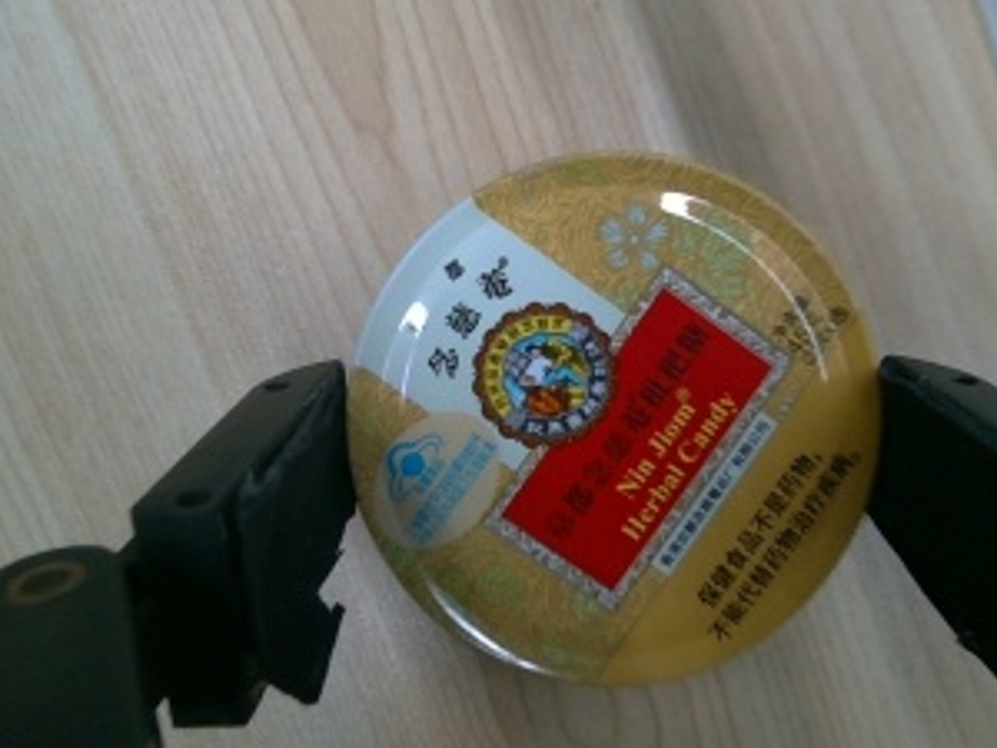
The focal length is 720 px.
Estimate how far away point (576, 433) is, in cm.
7.9
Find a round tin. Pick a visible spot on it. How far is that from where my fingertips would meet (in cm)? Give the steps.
Where the fingertips would meet: pixel (604, 404), depth ≈ 11.2 cm
Round tin: pixel (613, 403), depth ≈ 7.9 cm
Ahead = object depth − fingertip depth = 7.9 − 11.2 = -3.3 cm
Right of the fingertips ≈ -0.2 cm
Down from the fingertips ≈ -0.2 cm
Straight-line distance = √(ahead² + right² + down²) = √((-3.3)² + (-0.2)² + (-0.2)²) = 3.3 cm
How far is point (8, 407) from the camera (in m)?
0.11
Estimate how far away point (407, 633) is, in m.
0.12
